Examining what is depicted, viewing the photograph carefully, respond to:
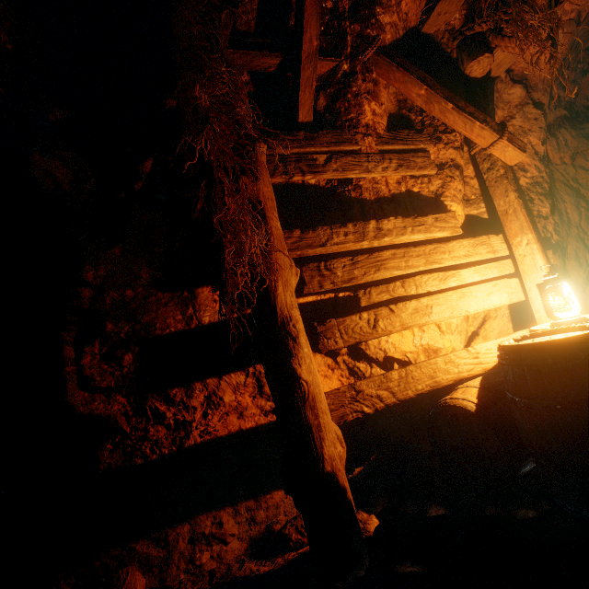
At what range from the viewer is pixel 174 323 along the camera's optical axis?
7.84ft

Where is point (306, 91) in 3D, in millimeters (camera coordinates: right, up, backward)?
(113, 1844, -2676)

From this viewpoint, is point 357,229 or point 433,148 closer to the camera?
point 357,229

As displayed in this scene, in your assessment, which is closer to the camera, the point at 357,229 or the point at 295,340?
the point at 295,340

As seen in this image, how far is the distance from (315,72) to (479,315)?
10.3 feet

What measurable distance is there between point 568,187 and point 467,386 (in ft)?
12.3

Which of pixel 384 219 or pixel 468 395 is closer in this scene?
pixel 468 395

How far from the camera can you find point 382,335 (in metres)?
2.48

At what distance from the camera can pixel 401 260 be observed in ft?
8.87

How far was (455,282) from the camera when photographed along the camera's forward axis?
2.82 metres

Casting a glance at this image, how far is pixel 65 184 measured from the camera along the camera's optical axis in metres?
2.22

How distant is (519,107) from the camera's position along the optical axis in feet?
12.1

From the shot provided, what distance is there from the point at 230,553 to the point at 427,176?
383 centimetres

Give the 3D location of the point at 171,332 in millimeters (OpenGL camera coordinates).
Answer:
(-991, -308, -2375)

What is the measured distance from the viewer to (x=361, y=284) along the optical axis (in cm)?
288

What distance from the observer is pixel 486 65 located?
291 cm

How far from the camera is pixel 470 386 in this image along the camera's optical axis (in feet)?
8.05

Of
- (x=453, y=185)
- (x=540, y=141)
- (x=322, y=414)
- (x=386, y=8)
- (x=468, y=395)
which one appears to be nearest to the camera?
(x=322, y=414)

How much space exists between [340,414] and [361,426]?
0.90 metres

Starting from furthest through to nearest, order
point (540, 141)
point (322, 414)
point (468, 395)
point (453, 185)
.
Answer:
point (540, 141)
point (453, 185)
point (468, 395)
point (322, 414)

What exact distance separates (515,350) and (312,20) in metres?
2.91

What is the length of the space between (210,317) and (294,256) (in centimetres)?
88

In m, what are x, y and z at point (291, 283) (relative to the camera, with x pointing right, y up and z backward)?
(-0.02, 0.07, -2.06)
